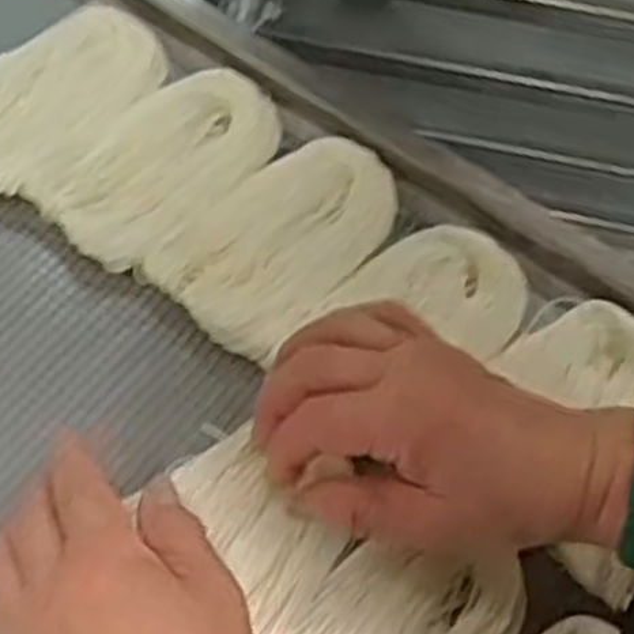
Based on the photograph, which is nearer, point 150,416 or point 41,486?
point 41,486

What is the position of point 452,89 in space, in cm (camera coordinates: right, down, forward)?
(12.7, -21.4, 103.4)

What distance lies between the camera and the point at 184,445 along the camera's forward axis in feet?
1.69

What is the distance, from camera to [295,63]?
103.4 cm

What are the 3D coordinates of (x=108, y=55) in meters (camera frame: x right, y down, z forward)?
(-0.118, -0.148, 0.614)

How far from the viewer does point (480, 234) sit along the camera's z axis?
58.8 centimetres

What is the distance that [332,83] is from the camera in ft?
3.45

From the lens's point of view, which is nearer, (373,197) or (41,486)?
(41,486)

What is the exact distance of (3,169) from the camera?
57.2 cm

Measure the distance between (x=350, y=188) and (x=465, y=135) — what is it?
516 millimetres

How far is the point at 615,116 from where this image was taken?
105.9cm

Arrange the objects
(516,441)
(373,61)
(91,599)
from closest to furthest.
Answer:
(91,599) < (516,441) < (373,61)

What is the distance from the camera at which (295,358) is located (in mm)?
449

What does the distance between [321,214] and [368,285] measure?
0.203 feet

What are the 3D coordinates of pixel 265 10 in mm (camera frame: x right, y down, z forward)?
(-47, -280, 998)

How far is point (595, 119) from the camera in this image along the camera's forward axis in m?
1.06

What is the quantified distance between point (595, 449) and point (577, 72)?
0.67 meters

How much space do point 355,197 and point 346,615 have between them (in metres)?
0.23

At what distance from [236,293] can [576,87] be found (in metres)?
0.59

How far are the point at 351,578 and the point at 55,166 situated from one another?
26.6 cm

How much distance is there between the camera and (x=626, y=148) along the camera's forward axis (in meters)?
1.09

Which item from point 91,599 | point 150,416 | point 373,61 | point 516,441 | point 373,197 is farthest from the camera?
point 373,61

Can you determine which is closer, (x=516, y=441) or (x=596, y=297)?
(x=516, y=441)
